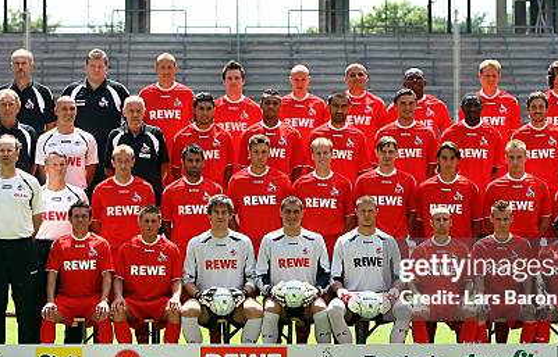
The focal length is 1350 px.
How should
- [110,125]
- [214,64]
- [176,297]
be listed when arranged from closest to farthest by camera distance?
[176,297], [110,125], [214,64]

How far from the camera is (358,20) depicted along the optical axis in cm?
3487

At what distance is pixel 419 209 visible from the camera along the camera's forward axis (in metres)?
11.5

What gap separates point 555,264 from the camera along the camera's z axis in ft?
35.5

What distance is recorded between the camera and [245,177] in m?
11.6

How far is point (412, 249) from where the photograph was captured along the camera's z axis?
35.8 feet

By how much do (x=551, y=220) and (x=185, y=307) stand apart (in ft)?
10.7

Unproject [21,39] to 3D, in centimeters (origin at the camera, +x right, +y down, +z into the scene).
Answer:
(-654, -353, 3435)

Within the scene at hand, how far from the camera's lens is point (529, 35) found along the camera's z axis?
34.8 m

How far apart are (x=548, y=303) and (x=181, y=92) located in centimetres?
435

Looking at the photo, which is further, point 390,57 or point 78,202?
point 390,57

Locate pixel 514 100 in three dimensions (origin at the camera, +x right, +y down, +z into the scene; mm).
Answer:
(2313, -767, 13205)

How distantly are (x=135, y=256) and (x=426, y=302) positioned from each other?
2378mm

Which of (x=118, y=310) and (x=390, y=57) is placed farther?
(x=390, y=57)

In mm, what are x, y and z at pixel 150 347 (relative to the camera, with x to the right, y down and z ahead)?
(-977, 1296, 10285)

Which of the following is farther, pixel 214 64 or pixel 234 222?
pixel 214 64

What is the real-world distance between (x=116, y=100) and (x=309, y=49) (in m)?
21.6

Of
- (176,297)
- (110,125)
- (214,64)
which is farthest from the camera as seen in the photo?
(214,64)

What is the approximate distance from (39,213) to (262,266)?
6.00 ft

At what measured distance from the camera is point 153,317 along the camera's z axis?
1085cm

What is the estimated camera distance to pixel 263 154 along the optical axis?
451 inches

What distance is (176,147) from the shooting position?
12.4 meters

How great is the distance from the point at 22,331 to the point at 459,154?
156 inches
